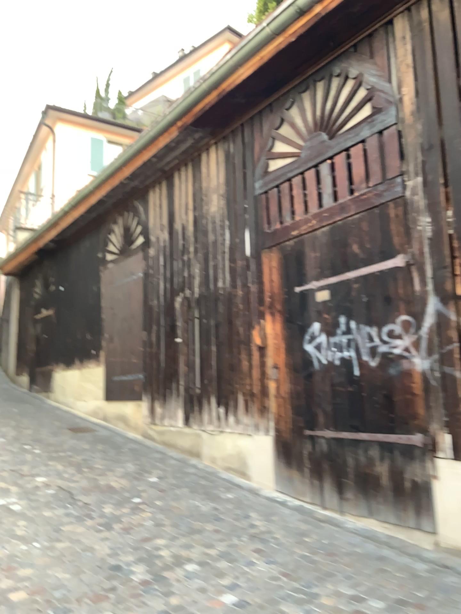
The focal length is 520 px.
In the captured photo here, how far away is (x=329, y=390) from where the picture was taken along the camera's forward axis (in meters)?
4.70

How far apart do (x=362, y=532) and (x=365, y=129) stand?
337cm

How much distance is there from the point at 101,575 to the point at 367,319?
2.77 meters

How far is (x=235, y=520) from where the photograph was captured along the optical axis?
4.40 metres

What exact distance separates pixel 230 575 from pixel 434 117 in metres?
3.59

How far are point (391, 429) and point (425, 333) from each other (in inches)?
32.8

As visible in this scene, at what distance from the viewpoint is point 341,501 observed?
4.52 metres

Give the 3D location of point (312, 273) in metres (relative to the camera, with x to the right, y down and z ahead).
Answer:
(0.77, -0.30, 4.95)

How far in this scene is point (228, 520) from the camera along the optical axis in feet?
14.4

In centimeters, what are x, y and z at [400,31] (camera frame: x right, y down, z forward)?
(138, -224, 422)

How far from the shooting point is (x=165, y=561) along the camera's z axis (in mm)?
3564

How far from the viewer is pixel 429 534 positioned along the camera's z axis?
12.5 ft

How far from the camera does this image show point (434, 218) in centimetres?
388

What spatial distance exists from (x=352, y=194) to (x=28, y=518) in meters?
3.93

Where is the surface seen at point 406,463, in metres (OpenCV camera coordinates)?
(1.35, 1.22, 4.00)

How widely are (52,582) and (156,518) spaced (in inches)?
50.1

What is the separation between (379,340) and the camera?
4262 mm

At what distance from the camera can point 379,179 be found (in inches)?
171
